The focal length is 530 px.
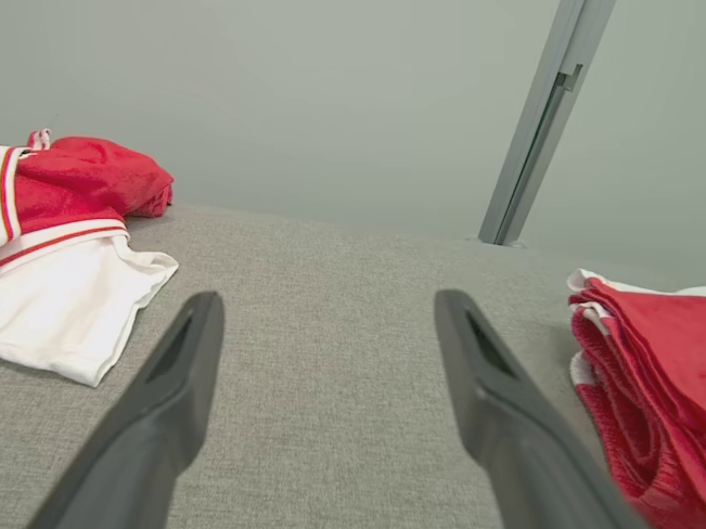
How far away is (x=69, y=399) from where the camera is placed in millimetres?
235

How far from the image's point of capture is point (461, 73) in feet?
2.240

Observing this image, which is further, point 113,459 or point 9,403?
point 9,403

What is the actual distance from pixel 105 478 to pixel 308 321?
249 millimetres

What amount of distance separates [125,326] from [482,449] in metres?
0.235

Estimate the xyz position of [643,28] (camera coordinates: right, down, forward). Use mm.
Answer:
(367, -298, 674)

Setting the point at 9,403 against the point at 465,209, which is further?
the point at 465,209

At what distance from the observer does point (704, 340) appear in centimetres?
28.5

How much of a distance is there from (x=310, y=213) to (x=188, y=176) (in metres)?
0.175

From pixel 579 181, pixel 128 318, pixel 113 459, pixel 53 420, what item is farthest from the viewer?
pixel 579 181

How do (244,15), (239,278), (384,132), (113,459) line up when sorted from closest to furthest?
(113,459)
(239,278)
(244,15)
(384,132)

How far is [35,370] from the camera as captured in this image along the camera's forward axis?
9.67 inches

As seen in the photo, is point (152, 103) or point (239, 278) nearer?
point (239, 278)

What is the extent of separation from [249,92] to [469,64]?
27.9cm

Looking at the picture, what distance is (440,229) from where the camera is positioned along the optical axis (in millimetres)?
788

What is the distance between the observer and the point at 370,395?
26.8cm

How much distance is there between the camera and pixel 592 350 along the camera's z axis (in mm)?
291

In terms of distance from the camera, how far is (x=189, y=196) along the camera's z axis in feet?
2.413

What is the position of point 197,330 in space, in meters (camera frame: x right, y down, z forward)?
(-0.026, 0.011, 0.090)

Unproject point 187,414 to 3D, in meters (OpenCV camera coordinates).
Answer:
(-0.025, 0.023, 0.079)

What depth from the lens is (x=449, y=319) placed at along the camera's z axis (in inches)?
3.76

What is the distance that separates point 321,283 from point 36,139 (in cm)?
24.7

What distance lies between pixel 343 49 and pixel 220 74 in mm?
155
